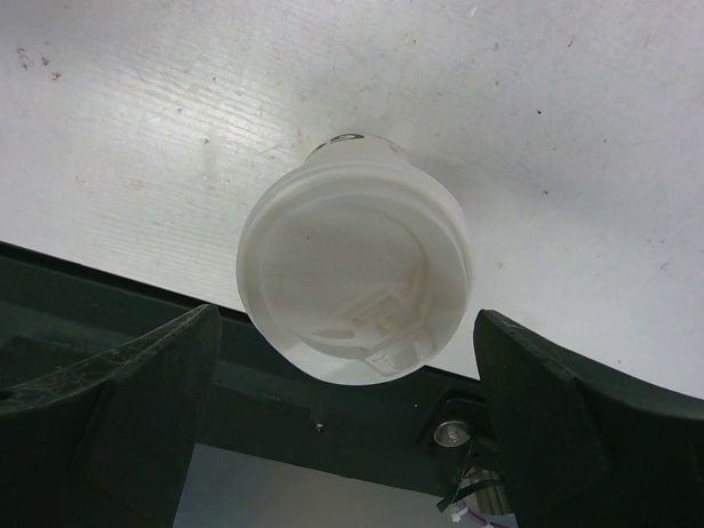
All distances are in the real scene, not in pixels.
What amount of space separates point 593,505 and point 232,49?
0.777ft

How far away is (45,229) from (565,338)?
0.353 meters

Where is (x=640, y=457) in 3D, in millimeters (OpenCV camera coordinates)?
(42, 28, 64)

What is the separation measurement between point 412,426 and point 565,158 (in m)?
0.231

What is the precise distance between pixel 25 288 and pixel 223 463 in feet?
0.684

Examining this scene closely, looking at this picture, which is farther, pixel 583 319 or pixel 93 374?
pixel 583 319

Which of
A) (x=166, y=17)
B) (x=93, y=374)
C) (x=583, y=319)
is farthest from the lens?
(x=583, y=319)

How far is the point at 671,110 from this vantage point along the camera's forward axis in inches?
9.48

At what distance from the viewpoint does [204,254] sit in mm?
286

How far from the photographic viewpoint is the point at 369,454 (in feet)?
1.239

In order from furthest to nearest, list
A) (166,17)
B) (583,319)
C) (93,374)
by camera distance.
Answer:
(583,319), (166,17), (93,374)

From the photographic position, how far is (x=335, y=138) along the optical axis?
0.245 metres

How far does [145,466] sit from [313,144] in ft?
0.632

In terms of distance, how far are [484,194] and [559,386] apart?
19.2 centimetres

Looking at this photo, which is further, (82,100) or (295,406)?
(295,406)

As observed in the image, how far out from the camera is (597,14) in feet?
0.717

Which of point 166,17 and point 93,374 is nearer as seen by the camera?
point 93,374

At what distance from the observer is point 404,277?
155mm

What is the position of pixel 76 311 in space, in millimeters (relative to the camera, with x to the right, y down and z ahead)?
(-189, 32, 307)

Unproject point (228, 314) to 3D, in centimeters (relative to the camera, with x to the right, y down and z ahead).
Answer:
(-8.5, 3.5, 31.1)

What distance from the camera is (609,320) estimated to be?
1.018 feet

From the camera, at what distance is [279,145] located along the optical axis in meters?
0.252

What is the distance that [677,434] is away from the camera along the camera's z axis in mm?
57
